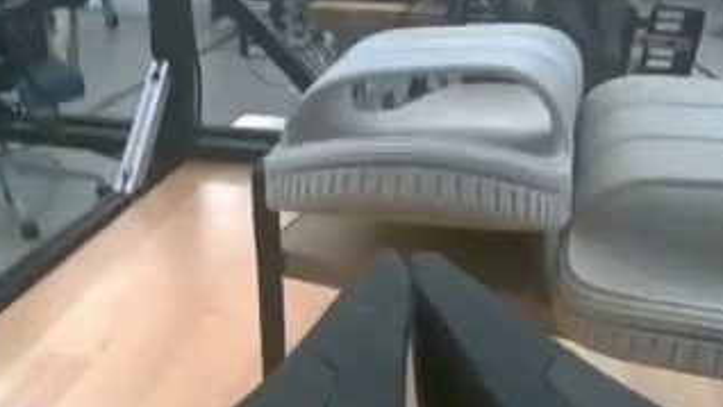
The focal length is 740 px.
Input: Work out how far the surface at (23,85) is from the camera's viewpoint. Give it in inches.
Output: 33.5 inches
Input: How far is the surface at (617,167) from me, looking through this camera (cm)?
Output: 23.7 centimeters
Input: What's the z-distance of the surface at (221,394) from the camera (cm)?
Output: 43.2 centimeters
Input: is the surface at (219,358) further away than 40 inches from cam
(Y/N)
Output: N
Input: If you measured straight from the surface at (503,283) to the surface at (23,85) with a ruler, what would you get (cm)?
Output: 77.4 centimeters
